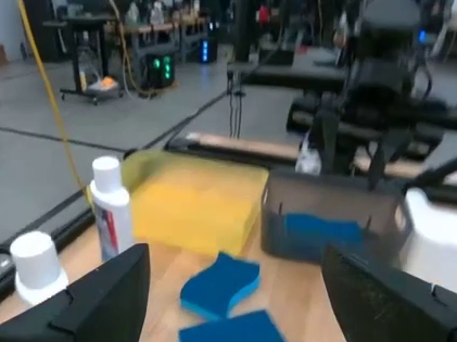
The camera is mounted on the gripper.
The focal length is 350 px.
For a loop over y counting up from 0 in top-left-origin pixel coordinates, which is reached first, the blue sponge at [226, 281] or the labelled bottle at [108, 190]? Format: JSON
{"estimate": "the labelled bottle"}
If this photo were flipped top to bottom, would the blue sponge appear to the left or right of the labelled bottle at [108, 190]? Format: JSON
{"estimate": "right"}
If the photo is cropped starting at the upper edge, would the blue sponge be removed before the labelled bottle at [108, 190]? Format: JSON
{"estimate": "no"}
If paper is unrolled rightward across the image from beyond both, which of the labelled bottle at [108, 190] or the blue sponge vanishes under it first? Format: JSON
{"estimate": "the labelled bottle"}
